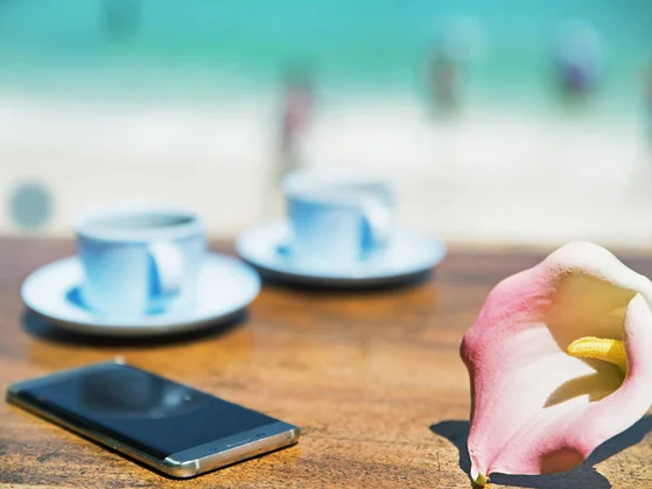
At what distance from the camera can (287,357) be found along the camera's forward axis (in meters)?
0.71

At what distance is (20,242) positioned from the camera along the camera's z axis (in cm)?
104

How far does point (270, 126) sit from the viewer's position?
501cm

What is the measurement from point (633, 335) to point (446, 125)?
14.7 feet

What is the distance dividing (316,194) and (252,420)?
443 mm

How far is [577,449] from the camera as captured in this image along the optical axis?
42 centimetres

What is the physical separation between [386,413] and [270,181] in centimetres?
359

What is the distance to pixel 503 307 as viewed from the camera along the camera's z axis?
1.69ft

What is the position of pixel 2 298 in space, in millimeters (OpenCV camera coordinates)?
(-303, 50, 850)

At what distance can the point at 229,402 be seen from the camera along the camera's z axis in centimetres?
59

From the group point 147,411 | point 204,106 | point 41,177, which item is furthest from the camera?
point 204,106

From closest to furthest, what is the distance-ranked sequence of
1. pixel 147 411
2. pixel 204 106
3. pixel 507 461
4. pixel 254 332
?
pixel 507 461 → pixel 147 411 → pixel 254 332 → pixel 204 106

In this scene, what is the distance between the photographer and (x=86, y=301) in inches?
30.4

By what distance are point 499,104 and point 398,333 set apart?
4.68 meters

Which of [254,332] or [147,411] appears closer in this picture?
[147,411]

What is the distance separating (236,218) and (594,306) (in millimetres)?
3226

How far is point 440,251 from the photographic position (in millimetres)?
964

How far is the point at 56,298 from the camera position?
0.79 m

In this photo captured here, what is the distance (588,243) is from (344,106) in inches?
190

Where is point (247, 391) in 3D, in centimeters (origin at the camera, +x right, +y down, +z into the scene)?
(-5, 10, 64)

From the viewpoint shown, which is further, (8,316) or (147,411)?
(8,316)

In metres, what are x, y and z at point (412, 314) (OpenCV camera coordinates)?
(0.08, 0.06, 0.83)

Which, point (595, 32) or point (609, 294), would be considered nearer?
point (609, 294)
